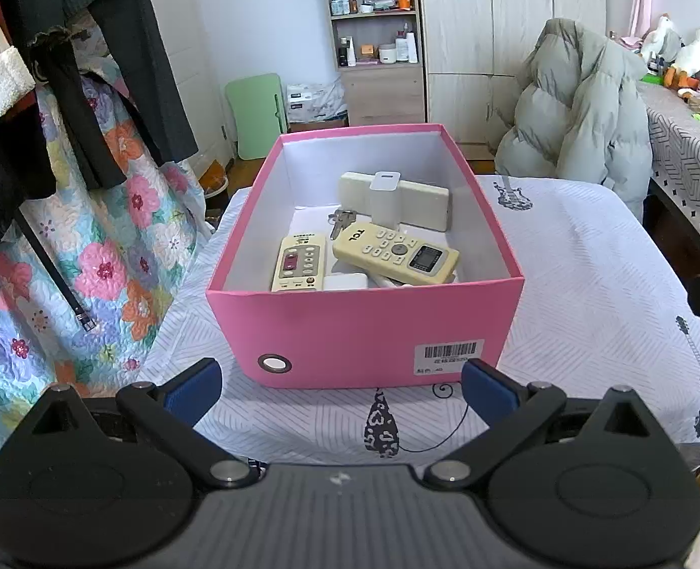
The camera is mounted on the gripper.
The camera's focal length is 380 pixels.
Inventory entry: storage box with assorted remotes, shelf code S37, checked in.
If you measured straight from the barcode sticker at pixel [449, 354] to the open pink cardboard box at pixel [366, 333] with a ruler, what would you get in cm? Leave out the unit.
6
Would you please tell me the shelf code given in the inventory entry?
The shelf code is S37.
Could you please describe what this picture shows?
A two-jawed gripper faces an open container holding remotes and other small items on a cloth-covered surface, with a puffy jacket, flowery fabric and cabinets around the room.
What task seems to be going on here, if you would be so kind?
The gripper seems to be getting ready to grasp the box or something inside it, though the exact task isn't certain.
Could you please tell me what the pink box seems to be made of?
It seems to be made of cardboard.
Compute the depth of the point at pixel [290, 262] in camera coordinates. Answer in cm. Leave out the unit.
39
